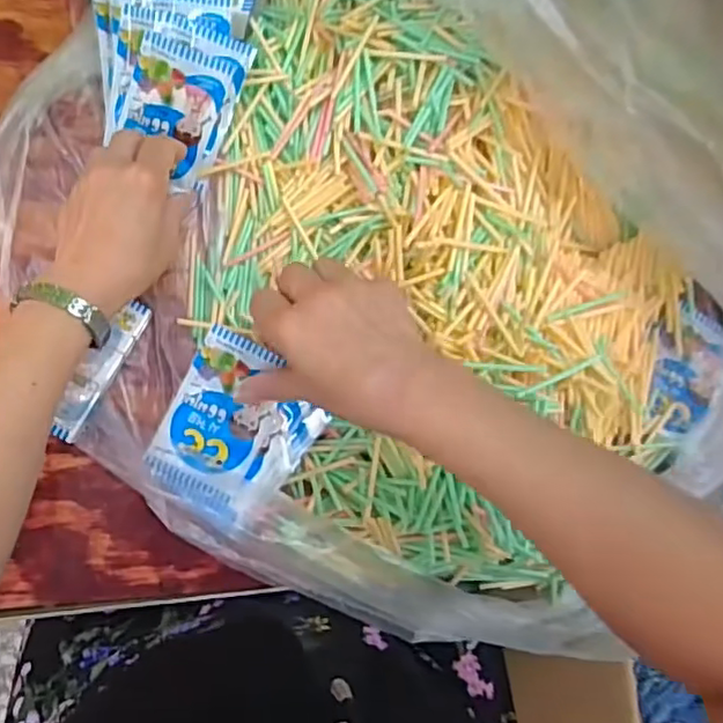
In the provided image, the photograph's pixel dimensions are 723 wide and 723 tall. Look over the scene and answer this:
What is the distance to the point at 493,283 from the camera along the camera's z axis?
0.473 m

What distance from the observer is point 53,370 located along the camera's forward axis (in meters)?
0.330

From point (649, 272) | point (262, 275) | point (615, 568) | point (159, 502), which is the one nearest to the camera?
point (615, 568)

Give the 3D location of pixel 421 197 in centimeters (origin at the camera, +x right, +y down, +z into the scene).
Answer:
(3.5, -10.9, 46.5)

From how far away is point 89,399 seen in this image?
413 mm

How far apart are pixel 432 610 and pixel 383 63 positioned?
37.6 centimetres

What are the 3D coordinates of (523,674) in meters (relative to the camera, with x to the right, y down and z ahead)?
(0.117, 0.243, 0.561)

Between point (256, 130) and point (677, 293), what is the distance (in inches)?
13.31

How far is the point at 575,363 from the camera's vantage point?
1.578 feet

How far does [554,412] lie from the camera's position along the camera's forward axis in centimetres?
48.0

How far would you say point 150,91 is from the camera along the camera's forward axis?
438 millimetres

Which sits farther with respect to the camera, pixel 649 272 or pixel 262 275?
pixel 649 272

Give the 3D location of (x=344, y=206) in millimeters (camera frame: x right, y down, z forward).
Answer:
(-17, -109, 481)

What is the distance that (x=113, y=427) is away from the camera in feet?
1.437

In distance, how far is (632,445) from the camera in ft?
1.712

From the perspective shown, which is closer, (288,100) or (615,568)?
(615,568)

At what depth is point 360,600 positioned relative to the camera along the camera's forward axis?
0.448m

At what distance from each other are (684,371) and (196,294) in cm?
36.6

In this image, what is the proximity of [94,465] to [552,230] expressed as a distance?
1.160ft

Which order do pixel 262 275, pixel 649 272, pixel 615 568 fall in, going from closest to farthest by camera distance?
pixel 615 568
pixel 262 275
pixel 649 272

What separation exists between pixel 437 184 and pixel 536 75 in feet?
0.309

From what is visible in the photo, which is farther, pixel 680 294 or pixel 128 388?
pixel 680 294

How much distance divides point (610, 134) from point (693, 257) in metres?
0.117
